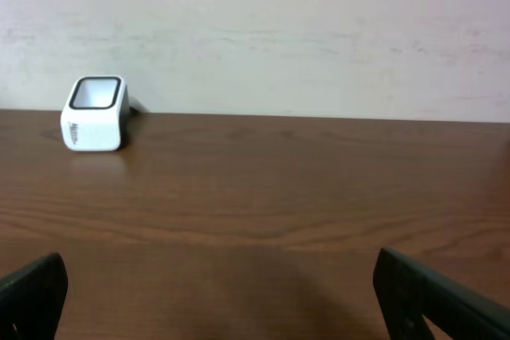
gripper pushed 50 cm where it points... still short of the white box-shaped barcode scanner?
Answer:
No
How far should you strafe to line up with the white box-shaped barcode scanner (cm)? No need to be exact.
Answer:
Left: 18 cm
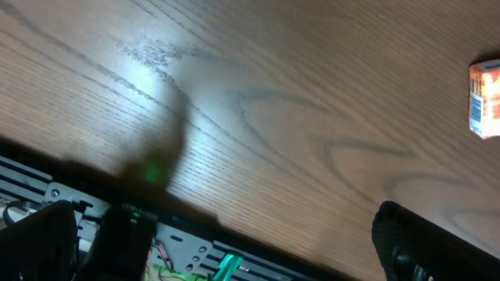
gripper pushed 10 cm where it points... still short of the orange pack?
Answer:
Yes
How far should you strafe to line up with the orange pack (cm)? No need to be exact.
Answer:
Right: 25 cm
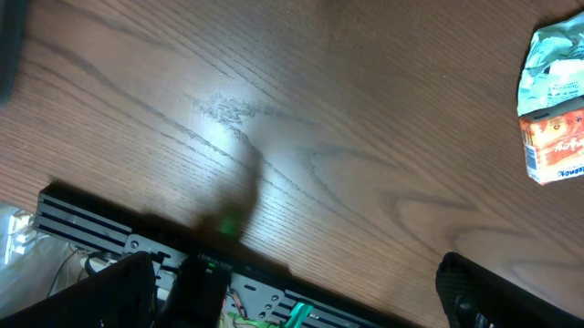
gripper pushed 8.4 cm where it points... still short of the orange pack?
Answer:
Yes
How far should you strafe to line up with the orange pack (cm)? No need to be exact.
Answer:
Right: 24 cm
